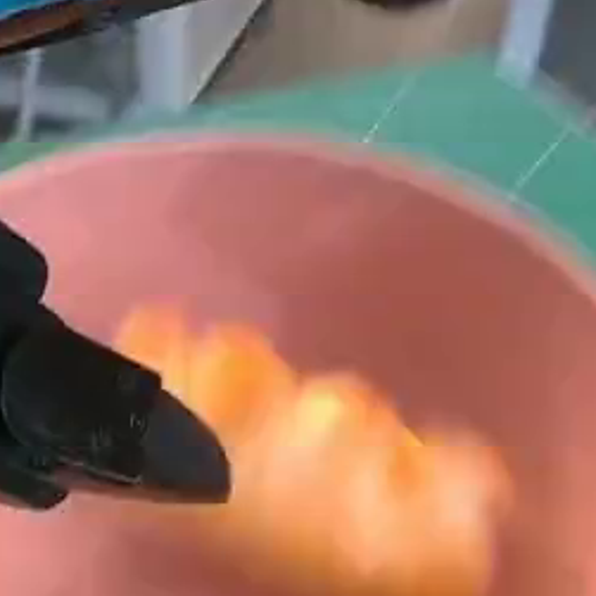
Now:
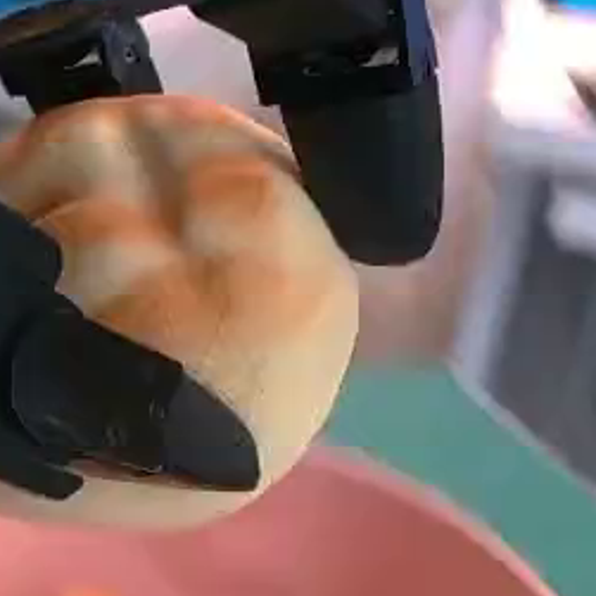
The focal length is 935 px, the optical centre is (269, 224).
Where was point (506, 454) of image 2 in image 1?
[560, 141]
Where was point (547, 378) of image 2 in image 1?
out of view
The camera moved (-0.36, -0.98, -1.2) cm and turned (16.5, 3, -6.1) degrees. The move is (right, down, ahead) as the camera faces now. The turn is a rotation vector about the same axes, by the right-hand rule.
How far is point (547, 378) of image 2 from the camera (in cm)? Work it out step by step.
Same point in image 1: out of view, so can't triangulate
Depth by eye ≈ 119.2 cm
